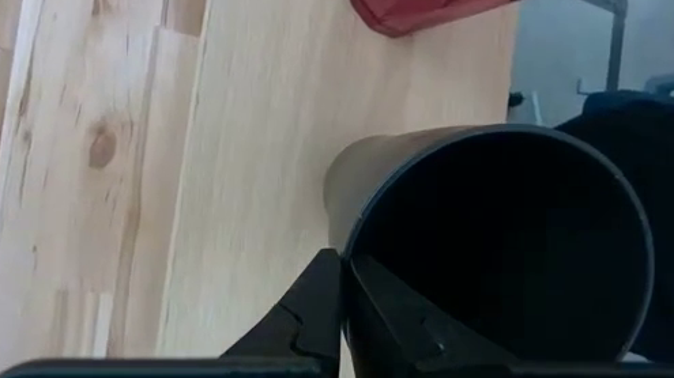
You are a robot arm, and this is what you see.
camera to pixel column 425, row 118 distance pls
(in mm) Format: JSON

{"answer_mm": 269}

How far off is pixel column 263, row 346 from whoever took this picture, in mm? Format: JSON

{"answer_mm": 60}

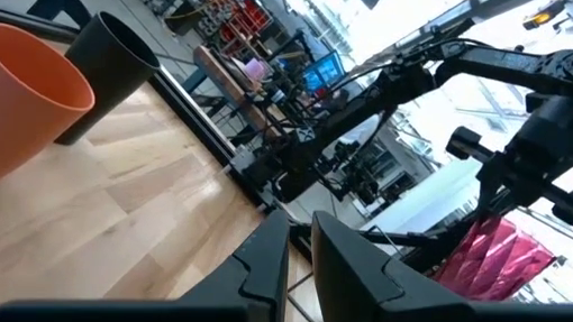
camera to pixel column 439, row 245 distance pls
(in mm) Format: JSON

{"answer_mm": 752}

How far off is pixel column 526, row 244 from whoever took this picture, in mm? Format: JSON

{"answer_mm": 457}

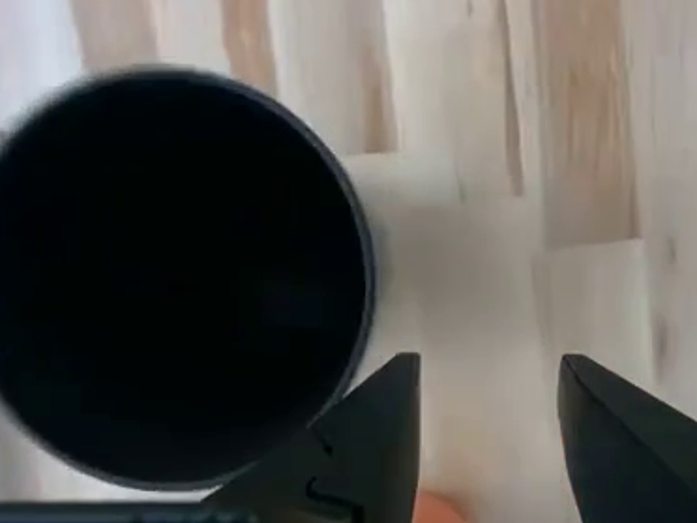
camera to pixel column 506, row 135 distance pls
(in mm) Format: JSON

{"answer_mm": 229}

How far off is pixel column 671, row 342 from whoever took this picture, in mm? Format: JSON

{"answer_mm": 222}

